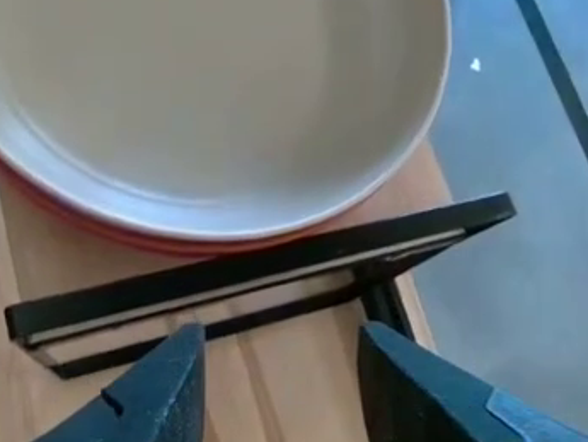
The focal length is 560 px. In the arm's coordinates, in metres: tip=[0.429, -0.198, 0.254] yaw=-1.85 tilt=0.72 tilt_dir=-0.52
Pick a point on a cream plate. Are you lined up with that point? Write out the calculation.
Cream plate: pixel (172, 82)
Going straight down, the gripper lands at: (165, 413)
Gap right in the picture ≈ -0.019 m
Gap up in the picture ≈ 0.114 m
Picture right, in the arm's axes = (cos(yaw), sin(yaw)) = (cos(-1.85), sin(-1.85)) = (-0.276, -0.961)
Picture up, in the arm's axes = (-sin(yaw), cos(yaw)) = (0.961, -0.276)
Move = gap right × picture right + gap up × picture up = -0.019 × (-0.276, -0.961) + 0.114 × (0.961, -0.276) = (0.115, -0.013) m
Target = tip + move = (0.429, -0.198) + (0.115, -0.013) = (0.544, -0.211) m
Distance to move = √(0.115² + (-0.013)²) = 0.116 m
Lined up (within 0.02 m)? 0.116 ≥ 0.02, so no
